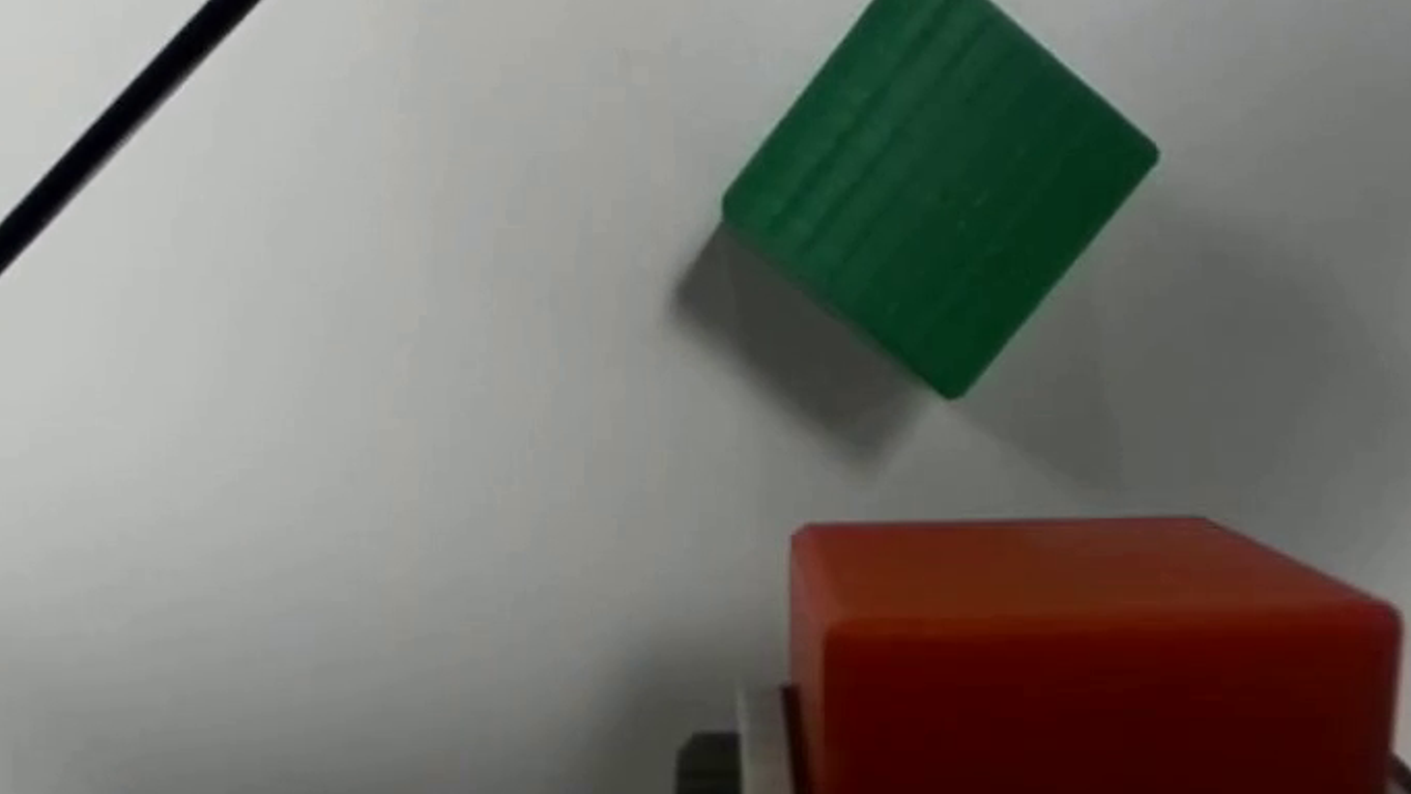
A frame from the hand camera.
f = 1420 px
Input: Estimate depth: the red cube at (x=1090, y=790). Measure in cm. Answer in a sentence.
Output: In camera coordinates, the red cube at (x=1090, y=790) has a depth of 13.0 cm.
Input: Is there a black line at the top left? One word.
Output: Yes
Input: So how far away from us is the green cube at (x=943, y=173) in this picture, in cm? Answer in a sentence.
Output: The distance from the camera to the green cube at (x=943, y=173) is 21.8 cm.
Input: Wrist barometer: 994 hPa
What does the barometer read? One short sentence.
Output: The wrist barometer reads 994 hPa.
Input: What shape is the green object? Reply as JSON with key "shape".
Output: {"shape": "cube"}
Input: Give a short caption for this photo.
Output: Red and green blocks on a pale surface
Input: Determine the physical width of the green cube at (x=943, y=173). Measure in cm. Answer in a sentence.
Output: To grasp the green cube at (x=943, y=173), the gripper must open about 4.9 cm.
